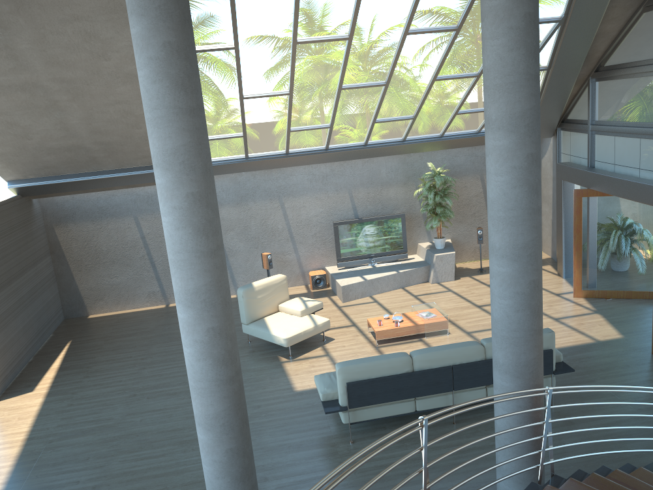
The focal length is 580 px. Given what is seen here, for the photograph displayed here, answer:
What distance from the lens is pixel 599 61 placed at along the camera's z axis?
377 inches

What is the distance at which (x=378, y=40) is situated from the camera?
7.96 meters

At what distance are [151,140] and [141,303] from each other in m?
9.33

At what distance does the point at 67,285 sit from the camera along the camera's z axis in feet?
39.5

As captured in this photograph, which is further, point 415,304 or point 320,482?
point 415,304

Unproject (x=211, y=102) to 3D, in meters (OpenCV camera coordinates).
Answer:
(-1.75, -2.17, 8.83)

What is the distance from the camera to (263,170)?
1218 centimetres

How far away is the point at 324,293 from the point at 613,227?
5605mm

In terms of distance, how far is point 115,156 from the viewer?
1008 cm

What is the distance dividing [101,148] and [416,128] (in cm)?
562

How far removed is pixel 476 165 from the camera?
42.3ft

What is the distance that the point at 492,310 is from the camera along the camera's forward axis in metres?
4.43

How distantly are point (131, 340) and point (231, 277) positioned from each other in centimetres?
270

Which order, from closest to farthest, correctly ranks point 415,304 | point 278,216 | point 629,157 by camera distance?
point 629,157 → point 415,304 → point 278,216

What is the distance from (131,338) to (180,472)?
4739 mm

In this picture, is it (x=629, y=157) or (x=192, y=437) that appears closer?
(x=192, y=437)

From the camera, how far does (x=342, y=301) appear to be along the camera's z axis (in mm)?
11411

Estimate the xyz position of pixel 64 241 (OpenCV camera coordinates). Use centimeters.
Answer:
(-535, -8, 1184)

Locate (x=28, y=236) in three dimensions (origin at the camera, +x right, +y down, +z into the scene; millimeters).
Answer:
(-5549, -158, 10779)

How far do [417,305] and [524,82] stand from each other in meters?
6.34

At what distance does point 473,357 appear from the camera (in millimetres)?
6700

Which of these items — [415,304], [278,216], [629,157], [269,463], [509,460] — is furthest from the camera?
[278,216]
